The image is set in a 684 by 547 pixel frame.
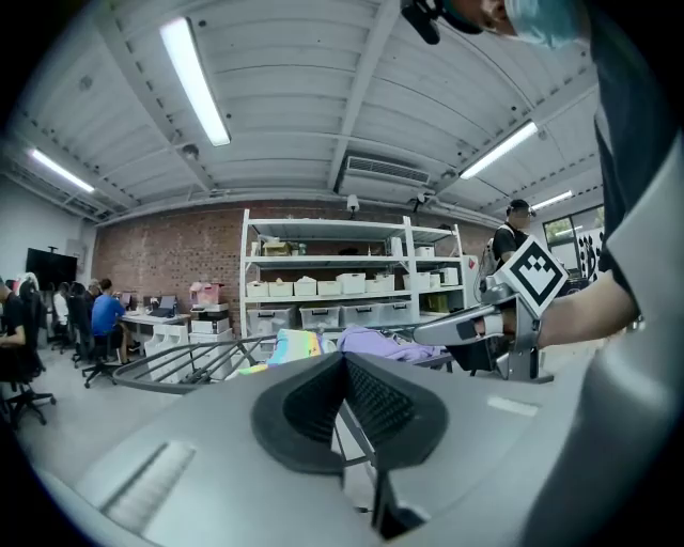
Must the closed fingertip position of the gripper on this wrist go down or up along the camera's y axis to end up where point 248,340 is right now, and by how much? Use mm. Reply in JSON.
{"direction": "down", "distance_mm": 260}

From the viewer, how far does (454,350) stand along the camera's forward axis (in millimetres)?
185

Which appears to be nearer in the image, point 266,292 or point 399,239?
point 266,292

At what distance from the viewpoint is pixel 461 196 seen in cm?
277.4

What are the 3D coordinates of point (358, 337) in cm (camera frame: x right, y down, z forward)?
(6.7, 24.1, 58.3)

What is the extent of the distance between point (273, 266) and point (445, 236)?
2.700m

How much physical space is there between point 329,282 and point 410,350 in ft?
4.377

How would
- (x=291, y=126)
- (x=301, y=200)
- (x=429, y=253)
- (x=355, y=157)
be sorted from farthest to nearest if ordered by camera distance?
1. (x=301, y=200)
2. (x=429, y=253)
3. (x=355, y=157)
4. (x=291, y=126)

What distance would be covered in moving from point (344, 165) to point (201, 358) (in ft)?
10.280

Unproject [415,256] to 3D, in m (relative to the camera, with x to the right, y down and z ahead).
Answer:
(0.979, -0.216, 2.004)

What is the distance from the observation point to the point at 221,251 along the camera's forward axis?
2091mm

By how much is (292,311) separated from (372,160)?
2.123 m

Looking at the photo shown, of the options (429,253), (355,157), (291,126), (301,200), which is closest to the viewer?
(291,126)

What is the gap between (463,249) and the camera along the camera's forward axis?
3053 mm

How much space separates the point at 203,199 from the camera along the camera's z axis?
76.98 inches

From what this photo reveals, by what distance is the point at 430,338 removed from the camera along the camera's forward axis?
17.9cm

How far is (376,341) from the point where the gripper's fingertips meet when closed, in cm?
46.7

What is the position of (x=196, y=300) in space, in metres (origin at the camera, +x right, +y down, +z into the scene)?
(-1.723, 0.328, 1.526)

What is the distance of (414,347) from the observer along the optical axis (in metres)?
0.416

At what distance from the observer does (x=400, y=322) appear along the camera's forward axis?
1814mm

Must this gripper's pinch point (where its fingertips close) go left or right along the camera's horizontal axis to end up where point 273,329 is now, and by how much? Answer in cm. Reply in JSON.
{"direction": "left", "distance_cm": 72.4}

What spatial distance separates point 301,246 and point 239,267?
1145 mm

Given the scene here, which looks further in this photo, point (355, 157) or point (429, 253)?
point (429, 253)

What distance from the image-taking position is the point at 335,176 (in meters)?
2.183

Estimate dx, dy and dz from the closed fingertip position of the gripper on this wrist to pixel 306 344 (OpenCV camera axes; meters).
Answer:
(-0.127, 0.193, 0.413)

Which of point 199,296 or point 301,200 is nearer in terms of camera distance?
point 199,296

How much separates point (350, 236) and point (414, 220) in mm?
1428
